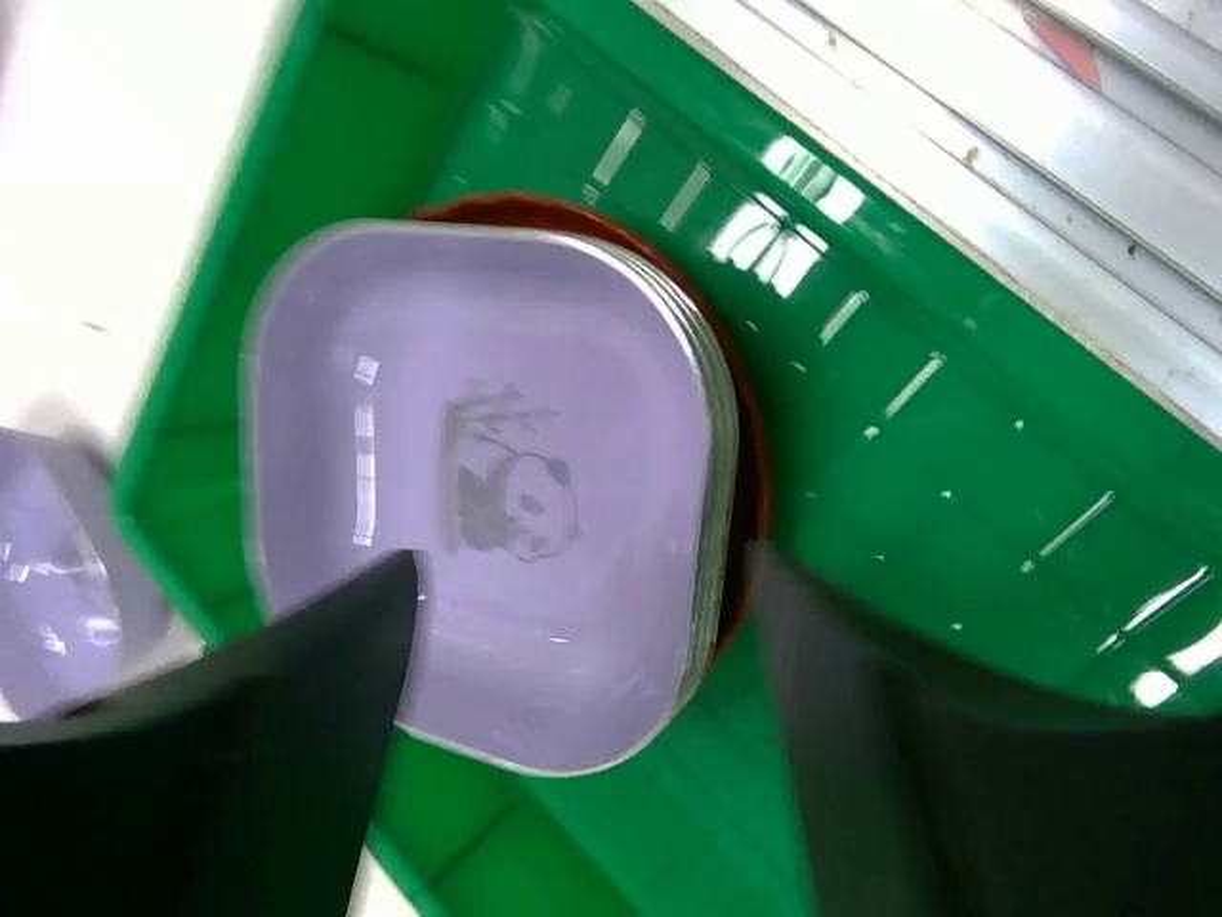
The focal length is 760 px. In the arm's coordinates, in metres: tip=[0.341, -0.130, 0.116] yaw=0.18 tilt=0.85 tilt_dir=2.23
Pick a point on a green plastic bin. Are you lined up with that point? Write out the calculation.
Green plastic bin: at (974, 476)
Spot straight below the gripper: (676, 519)
Error right in the picture ≈ 0.065 m
Error up in the picture ≈ 0.009 m
Picture right, in the arm's axes = (cos(yaw), sin(yaw)) = (cos(0.18), sin(0.18)) = (0.984, 0.179)
Picture up, in the arm's axes = (-sin(yaw), cos(yaw)) = (-0.179, 0.984)
Move = error right × picture right + error up × picture up = 0.065 × (0.984, 0.179) + 0.009 × (-0.179, 0.984) = (0.062, 0.020) m
Target = tip + move = (0.341, -0.130) + (0.062, 0.020) = (0.403, -0.110) m
Distance to move = √(0.062² + 0.020²) = 0.065 m
Lined up (within 0.02 m)? 0.065 ≥ 0.02, so no
